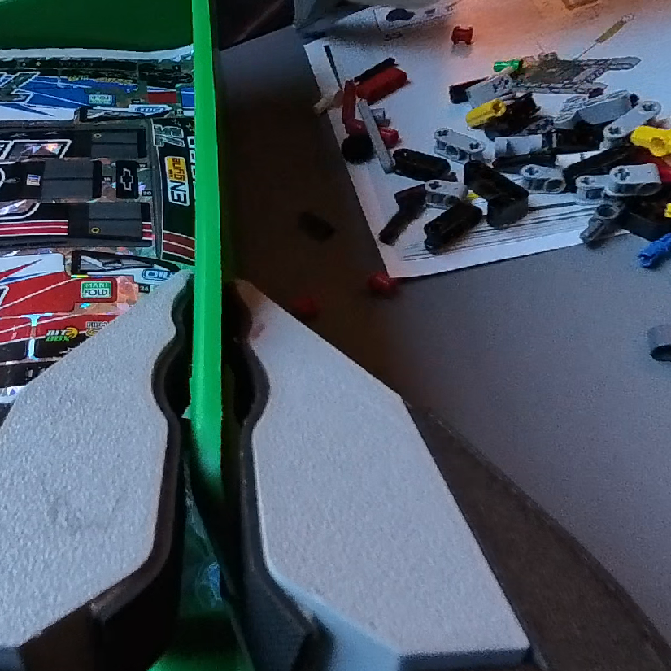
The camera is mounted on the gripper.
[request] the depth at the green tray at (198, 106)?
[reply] Roughly 15.3 centimeters.
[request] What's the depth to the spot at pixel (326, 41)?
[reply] Roughly 36.2 centimeters.
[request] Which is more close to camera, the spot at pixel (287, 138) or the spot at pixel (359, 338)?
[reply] The spot at pixel (359, 338).
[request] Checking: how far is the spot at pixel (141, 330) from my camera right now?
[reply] Roughly 10.7 centimeters.
